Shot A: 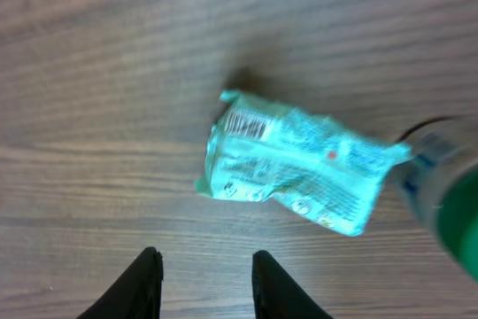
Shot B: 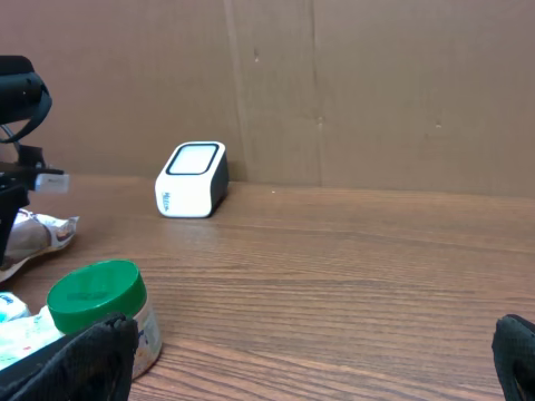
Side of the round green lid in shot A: right.
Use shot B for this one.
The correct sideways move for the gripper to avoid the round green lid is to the right.
